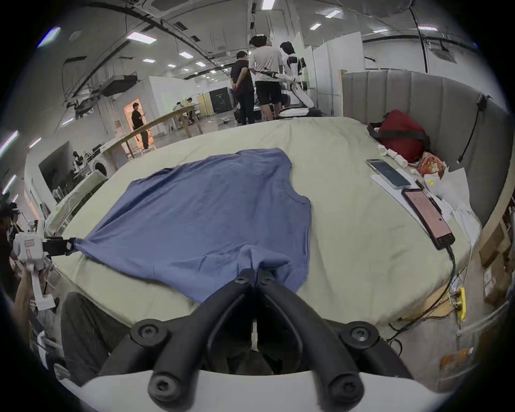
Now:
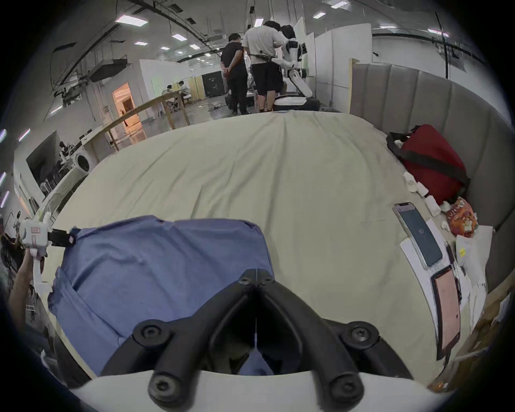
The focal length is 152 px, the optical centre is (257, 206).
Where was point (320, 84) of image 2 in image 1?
[321, 95]
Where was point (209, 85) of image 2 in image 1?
[216, 101]
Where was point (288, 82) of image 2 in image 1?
[291, 95]
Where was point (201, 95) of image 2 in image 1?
[209, 111]
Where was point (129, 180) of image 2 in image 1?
[170, 165]
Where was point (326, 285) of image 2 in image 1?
[321, 188]
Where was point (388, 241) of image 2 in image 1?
[361, 174]
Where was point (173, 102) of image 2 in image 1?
[186, 116]
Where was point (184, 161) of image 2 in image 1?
[219, 150]
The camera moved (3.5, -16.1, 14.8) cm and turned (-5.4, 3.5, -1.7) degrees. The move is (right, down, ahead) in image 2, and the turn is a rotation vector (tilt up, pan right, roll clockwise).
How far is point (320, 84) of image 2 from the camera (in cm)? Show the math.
In image 1: (321, 95)
Lens distortion: too large to triangulate
Depth: about 244.8 cm
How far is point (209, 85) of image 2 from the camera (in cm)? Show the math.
In image 1: (216, 101)
Lens distortion: too large to triangulate
Depth: about 538.6 cm
